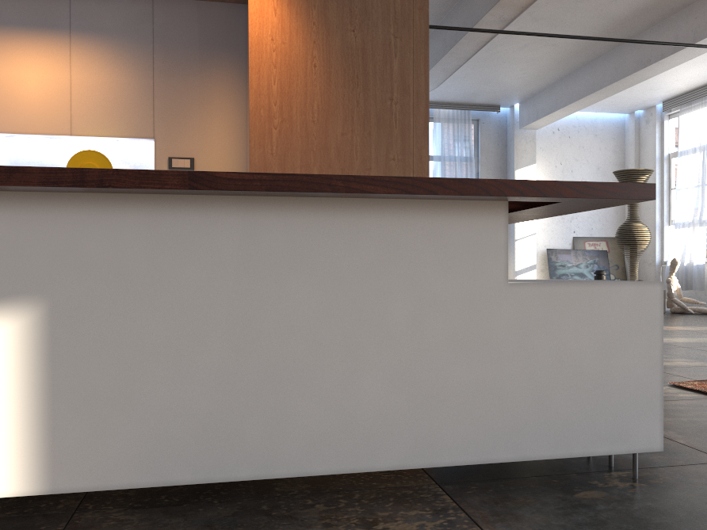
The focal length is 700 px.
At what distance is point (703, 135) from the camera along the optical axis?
12445 mm

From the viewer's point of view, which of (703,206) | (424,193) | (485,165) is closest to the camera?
(424,193)

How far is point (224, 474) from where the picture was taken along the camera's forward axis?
1.98 metres

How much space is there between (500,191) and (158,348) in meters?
1.05

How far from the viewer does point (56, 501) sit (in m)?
2.17

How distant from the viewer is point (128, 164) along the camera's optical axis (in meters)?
4.73

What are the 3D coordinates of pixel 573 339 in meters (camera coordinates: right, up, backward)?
(0.69, -0.23, -2.17)

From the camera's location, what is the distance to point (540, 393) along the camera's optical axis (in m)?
2.15

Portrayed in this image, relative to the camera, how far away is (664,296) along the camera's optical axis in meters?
11.0

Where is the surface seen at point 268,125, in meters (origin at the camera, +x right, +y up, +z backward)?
(-0.49, 0.80, -4.10)

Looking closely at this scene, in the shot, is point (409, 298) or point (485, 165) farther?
point (485, 165)

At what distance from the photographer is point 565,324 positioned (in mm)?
2163

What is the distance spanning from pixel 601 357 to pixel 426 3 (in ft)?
9.30

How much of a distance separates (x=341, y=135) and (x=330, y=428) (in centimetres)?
248

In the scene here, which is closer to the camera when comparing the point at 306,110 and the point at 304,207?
the point at 304,207

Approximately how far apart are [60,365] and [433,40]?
857 cm

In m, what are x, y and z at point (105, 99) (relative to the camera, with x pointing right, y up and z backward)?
(-1.54, 1.03, -4.48)

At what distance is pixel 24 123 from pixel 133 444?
3.14 meters

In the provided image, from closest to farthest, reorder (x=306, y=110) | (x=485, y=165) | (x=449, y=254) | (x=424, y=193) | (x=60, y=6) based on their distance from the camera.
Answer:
(x=424, y=193) < (x=449, y=254) < (x=306, y=110) < (x=60, y=6) < (x=485, y=165)

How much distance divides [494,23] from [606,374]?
655cm

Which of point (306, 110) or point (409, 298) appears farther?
point (306, 110)

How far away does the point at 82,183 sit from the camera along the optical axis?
5.93 ft

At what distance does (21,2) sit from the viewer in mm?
4406
